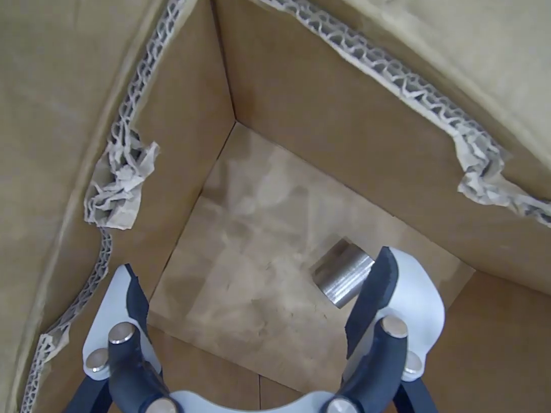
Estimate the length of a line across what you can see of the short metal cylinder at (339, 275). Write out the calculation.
Actual span ≈ 5.3 cm
Opposite edges: (322, 292), (364, 251)
Span in the image = √((364 − 322)² + (292 − 251)²) = 59 px
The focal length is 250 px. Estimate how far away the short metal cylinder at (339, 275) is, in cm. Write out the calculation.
Distance = focal length × actual span ÷ span in the image = 250 × 5.3 ÷ 59 = 22.5 cm
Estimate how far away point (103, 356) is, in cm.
7.7
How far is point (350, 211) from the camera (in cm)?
24.3
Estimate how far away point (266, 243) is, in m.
0.246
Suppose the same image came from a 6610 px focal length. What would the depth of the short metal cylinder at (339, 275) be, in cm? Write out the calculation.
Distance = focal length × actual span ÷ span in the image = 6610 × 5.3 ÷ 59 = 593.8 cm
